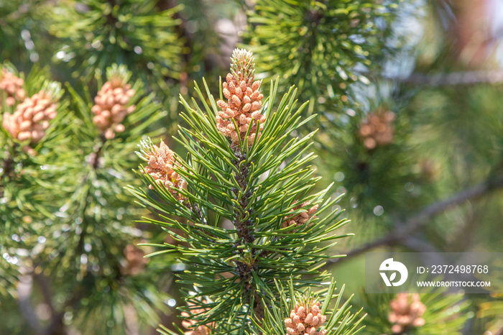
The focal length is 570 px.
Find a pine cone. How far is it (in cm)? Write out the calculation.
Location: (241, 100)
Edges: (236, 144), (242, 49)
Size in the image = sqrt((242 - 236)^2 + (144 - 49)^2) = 95 px
True size: about 4.9 cm
Depth = focal length * true size / size in the image = 570 * 4.9 / 95 = 29.4 cm
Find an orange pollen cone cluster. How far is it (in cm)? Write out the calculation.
Location: (164, 170)
Edges: (153, 146), (179, 199)
Size in the image = sqrt((179 - 153)^2 + (199 - 146)^2) = 59 px
True size: about 3.2 cm
Depth = focal length * true size / size in the image = 570 * 3.2 / 59 = 30.9 cm
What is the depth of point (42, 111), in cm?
40.4
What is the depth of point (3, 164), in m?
0.397
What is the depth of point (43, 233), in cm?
43.6
